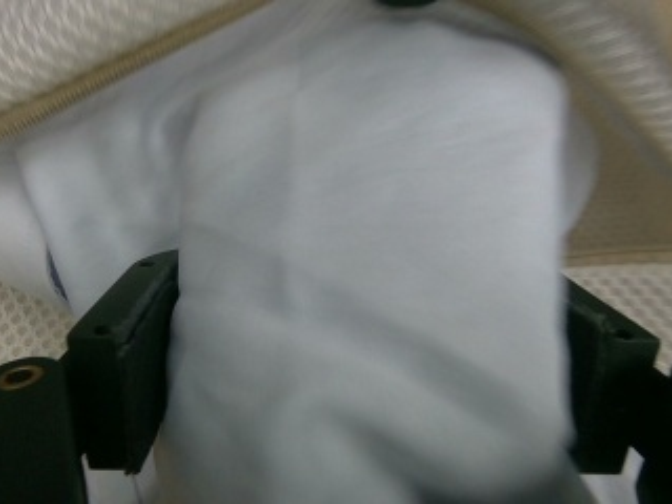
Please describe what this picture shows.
The picture shows a close, slightly blurred view of pale, light grey or white fabric between two black gripper fingers, with pale mesh material and beige edging around it.
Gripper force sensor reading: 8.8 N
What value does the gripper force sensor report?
8.8 N
Which of the two, the white cloth at x=355, y=211 or the spot at x=87, y=156, is further from the camera?
the spot at x=87, y=156
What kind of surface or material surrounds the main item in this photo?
Pale mesh fabric with beige trim
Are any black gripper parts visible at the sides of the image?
Yes, black gripper parts are visible at both sides.
